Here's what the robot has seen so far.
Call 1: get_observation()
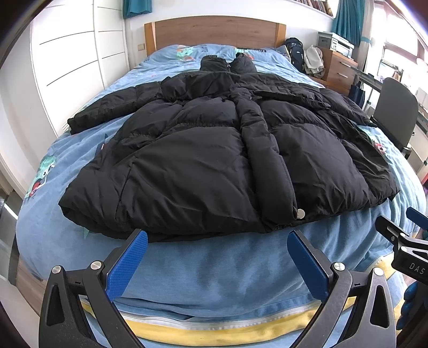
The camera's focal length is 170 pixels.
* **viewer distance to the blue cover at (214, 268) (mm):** 204
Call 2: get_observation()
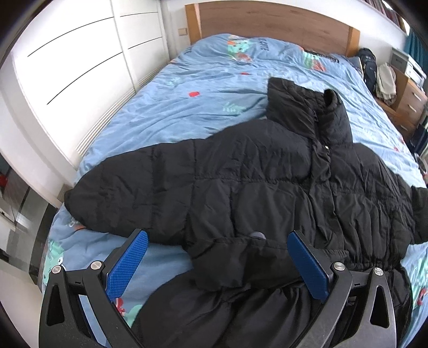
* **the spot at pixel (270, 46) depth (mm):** 833
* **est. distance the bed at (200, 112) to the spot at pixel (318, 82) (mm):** 694
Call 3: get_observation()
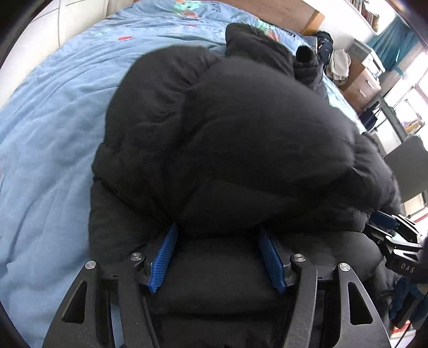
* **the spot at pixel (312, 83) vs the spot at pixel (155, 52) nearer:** spot at pixel (155, 52)
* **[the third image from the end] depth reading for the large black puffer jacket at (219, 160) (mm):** 223
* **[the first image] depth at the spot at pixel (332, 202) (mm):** 193
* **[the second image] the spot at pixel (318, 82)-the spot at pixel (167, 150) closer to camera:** spot at pixel (167, 150)
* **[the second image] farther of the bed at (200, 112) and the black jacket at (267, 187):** bed
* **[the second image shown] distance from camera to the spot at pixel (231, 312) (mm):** 167
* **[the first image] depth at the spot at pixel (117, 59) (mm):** 1172
